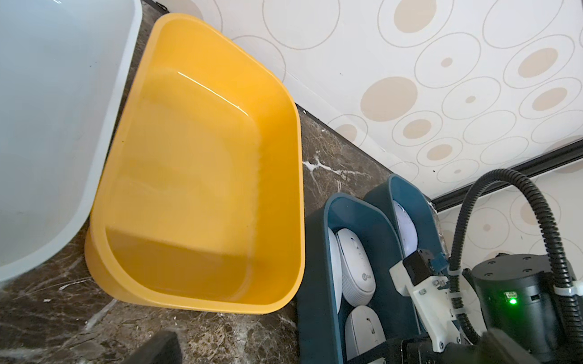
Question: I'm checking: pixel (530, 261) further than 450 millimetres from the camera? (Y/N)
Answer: N

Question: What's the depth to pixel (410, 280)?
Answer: 304 millimetres

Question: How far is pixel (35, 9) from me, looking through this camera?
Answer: 261 millimetres

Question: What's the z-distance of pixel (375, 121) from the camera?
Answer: 576 millimetres

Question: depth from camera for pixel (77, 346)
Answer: 205 millimetres

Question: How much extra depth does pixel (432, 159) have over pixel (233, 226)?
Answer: 375 millimetres

